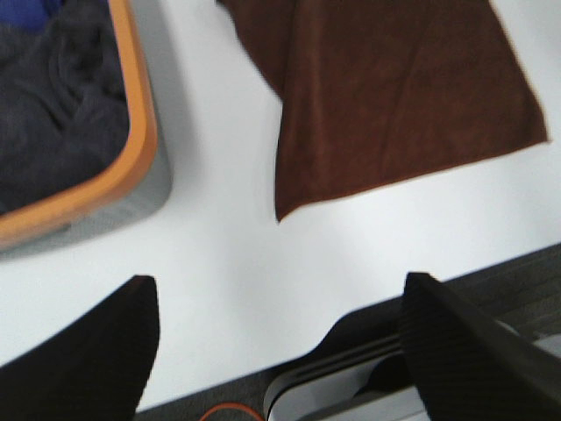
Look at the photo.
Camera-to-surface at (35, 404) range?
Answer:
2.5 inches
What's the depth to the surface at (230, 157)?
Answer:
17.5 inches
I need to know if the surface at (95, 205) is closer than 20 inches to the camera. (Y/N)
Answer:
Y
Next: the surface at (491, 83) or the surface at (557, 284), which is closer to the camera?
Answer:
the surface at (491, 83)
